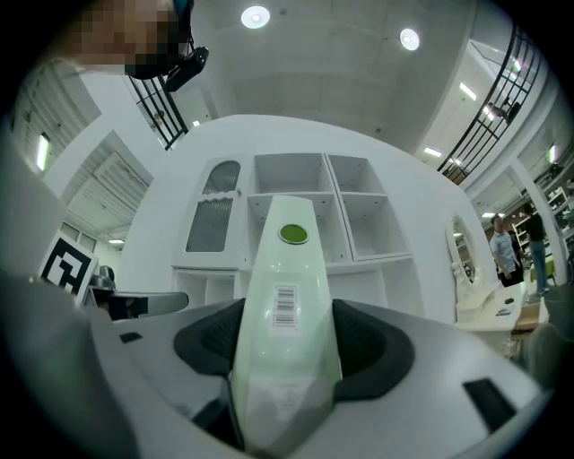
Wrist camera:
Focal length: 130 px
<question>How far away does the point at (274, 325) sit from the point where this was shot?</question>
<answer>6.8 cm.</answer>
<question>What's the distance from my viewpoint to the panel at (285, 268)?</question>
<answer>9.8 cm.</answer>
<question>Tell me if the point at (291, 213) is farther away than the point at (230, 254).</question>
<answer>No.</answer>
<question>Give me the depth of the point at (332, 264).</question>
<answer>45.9 cm.</answer>
<question>How big is the depth gap between the point at (387, 132) and the point at (350, 298)?</question>
<answer>320.2 cm.</answer>
<question>The point at (179, 186) is less than 40 cm from camera, true?</question>
<answer>No.</answer>
<question>Estimate how far the point at (230, 254) lies from the panel at (285, 268) in the physical scene.</question>
<answer>41.2 cm.</answer>
